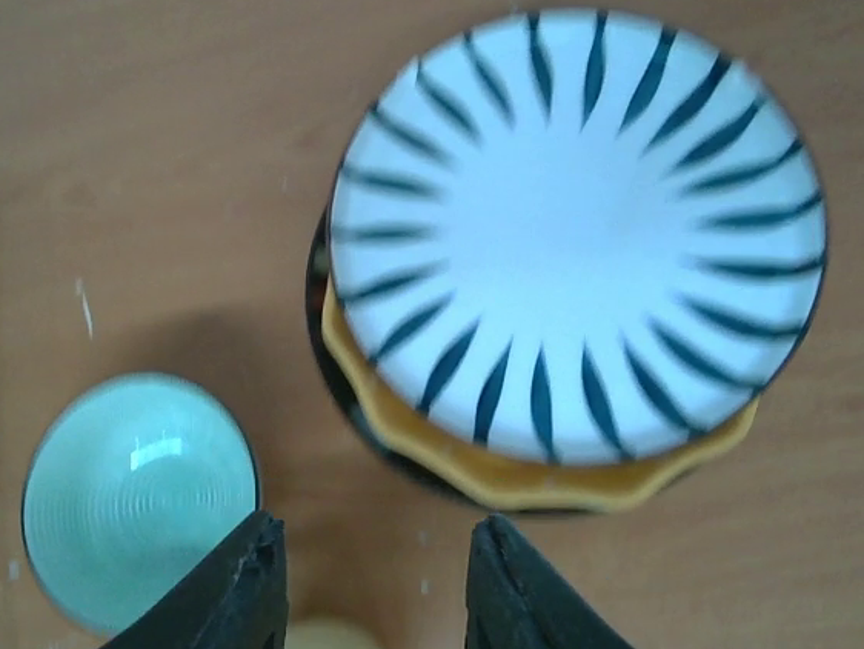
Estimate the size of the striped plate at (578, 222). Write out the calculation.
Physical size ≈ 19.9 cm
Opposite edges: (331, 236), (824, 236)
Size in the image = 824 - 331 = 493 px
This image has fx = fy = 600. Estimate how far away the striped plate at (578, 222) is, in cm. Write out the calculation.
Depth = focal length * physical size / size in the image = 600 * 19.9 / 493 = 24.2 cm
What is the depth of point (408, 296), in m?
0.264
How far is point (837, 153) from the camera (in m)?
0.312
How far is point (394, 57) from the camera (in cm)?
36.3
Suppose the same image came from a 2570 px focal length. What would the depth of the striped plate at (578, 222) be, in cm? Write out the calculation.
Depth = focal length * physical size / size in the image = 2570 * 19.9 / 493 = 103.7 cm
